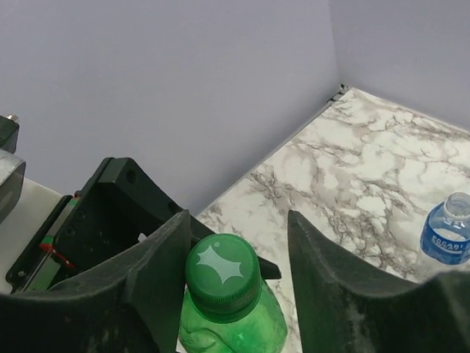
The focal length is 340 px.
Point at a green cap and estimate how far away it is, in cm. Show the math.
Pixel: (223, 272)
Endpoints: (215, 235), (232, 321)
Apparent size = √((232 − 215)² + (321 − 235)²) = 88 px
True size ≈ 3.2 cm
Distance from the camera = focal length × true size ÷ apparent size = 340 × 3.2 ÷ 88 = 12.4 cm
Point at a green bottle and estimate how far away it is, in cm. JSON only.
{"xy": [235, 340], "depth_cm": 16.1}
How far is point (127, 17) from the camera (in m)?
0.508
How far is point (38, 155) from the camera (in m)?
0.524
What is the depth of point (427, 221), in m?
0.435
